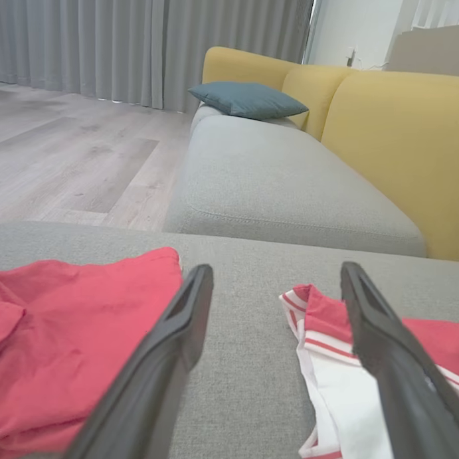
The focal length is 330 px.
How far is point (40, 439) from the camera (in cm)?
16.6
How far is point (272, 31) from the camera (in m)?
3.222
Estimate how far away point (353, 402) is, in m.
0.211
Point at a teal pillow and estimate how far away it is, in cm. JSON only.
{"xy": [249, 100], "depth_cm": 158.8}
